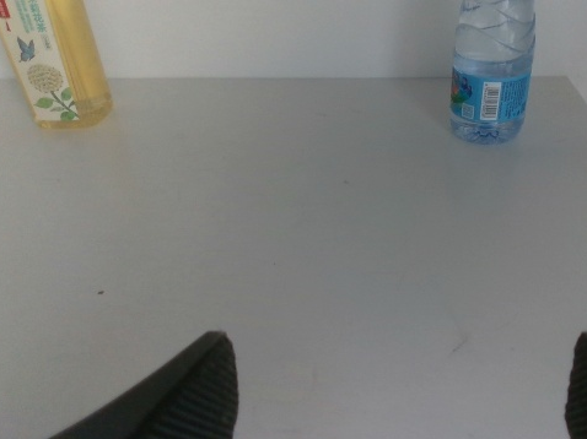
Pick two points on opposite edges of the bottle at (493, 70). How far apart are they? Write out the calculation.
Actual span ≈ 6.1 cm
Edge pixels: (454, 67), (530, 74)
Span in the image = sqrt((530 - 454)^2 + (74 - 67)^2) = 76 px
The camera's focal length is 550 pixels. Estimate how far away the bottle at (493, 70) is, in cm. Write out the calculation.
Depth = focal length * actual span / span in the image = 550 * 6.1 / 76 = 44.1 cm
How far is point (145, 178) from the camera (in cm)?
44.6
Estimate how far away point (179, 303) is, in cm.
33.2
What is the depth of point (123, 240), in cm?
38.0
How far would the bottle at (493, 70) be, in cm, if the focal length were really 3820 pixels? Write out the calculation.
Depth = focal length * actual span / span in the image = 3820 * 6.1 / 76 = 306.6 cm
